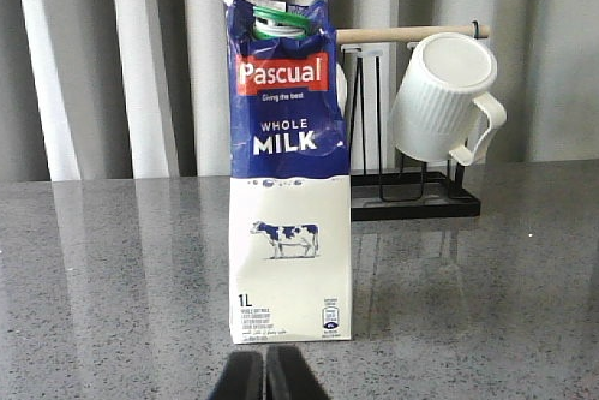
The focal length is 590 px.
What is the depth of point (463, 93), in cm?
50.3
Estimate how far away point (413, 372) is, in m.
0.33
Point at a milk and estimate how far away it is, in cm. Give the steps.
Pixel: (288, 181)
Edges: (231, 170), (349, 169)
Size in pixels = √((349 − 231)² + (170 − 169)²) = 118 px
True size ≈ 6.4 cm
Depth = focal length × true size ÷ size in pixels = 590 × 6.4 ÷ 118 = 32.0 cm
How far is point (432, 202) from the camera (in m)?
0.61
